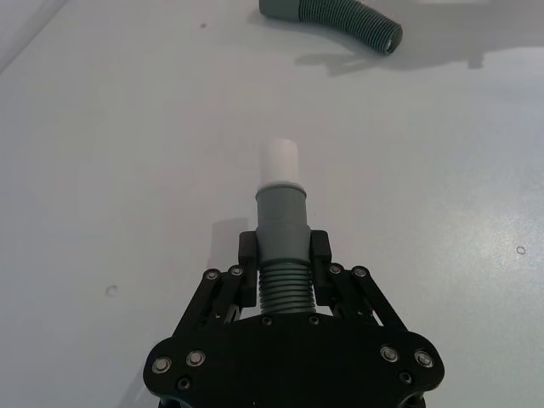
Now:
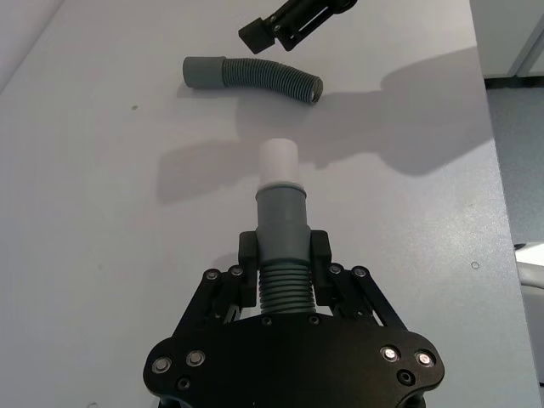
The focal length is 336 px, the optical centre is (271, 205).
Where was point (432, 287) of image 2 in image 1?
[468, 261]
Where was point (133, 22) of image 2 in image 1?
out of view
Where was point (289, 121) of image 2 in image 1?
[357, 68]
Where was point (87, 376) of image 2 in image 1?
[117, 259]
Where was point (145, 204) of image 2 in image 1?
[198, 120]
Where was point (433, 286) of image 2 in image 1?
[470, 259]
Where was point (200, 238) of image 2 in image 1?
[243, 162]
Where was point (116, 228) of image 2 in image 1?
[167, 136]
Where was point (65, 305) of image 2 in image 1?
[107, 194]
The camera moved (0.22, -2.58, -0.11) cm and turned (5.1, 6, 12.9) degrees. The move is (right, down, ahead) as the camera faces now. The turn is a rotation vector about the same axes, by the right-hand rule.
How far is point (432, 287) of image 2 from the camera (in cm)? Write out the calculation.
In image 1: (468, 261)
Lens distortion: small
Corrected for the turn = (468, 261) rotated by (-5.1, -6, -12.9) degrees = (436, 248)
Disparity in y = 248 - 287 = -39 px
Pixels from centre = 248 - 205 = 43 px
Depth = (focal length * move down - pixels from centre * move ahead) / disparity = (336 * (-2.58) - 43 * (-0.11)) / (-39) = (-866.88 - (-4.73)) / (-39) = -862.15 / (-39) = 22.1 cm
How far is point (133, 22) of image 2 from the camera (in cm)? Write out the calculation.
In image 1: out of view, so can't triangulate
Depth by eye ≈ 40.4 cm
